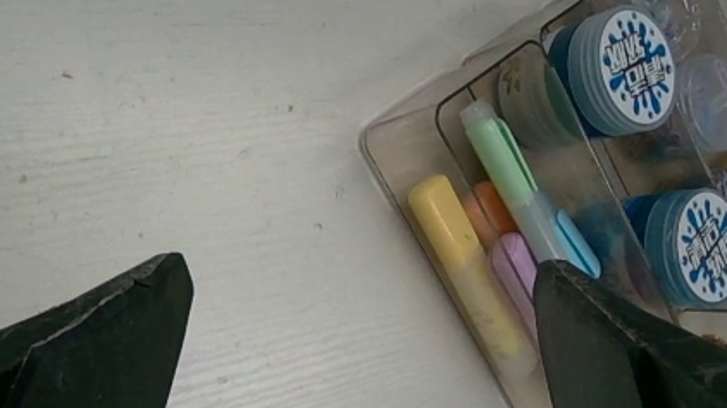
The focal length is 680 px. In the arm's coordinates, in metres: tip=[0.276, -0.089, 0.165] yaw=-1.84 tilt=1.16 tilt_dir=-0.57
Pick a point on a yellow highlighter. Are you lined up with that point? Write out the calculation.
Yellow highlighter: at (436, 207)
Going straight down, the gripper lands at: (166, 294)
Gap right in the image: about 0.119 m
Gap up in the image: about 0.043 m
Image right, in the arm's axes = (cos(yaw), sin(yaw)) = (cos(-1.84), sin(-1.84)) = (-0.266, -0.964)
Image up, in the arm's axes = (-sin(yaw), cos(yaw)) = (0.964, -0.266)
Move = gap right * image right + gap up * image up = 0.119 * (-0.266, -0.964) + 0.043 * (0.964, -0.266) = (0.010, -0.126) m
Target = tip + move = (0.276, -0.089) + (0.010, -0.126) = (0.286, -0.215) m
Length of the move = sqrt(0.010^2 + (-0.126)^2) = 0.126 m
Lined up (within 0.02 m)? 0.126 >= 0.02, so no
